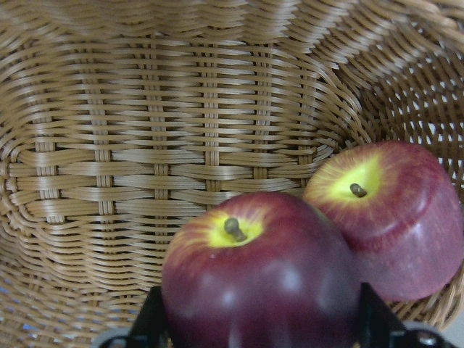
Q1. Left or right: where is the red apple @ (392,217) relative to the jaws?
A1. Right

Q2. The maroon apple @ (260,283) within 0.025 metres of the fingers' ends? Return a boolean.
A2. False

